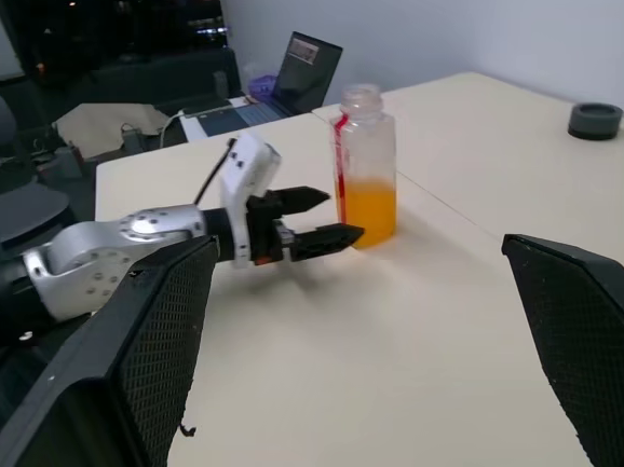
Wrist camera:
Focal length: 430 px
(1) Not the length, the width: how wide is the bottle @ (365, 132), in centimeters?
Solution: approximately 5.6 cm
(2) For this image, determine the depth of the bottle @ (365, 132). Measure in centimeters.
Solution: approximately 37.1 cm
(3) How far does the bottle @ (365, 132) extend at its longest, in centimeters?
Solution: approximately 15.5 cm
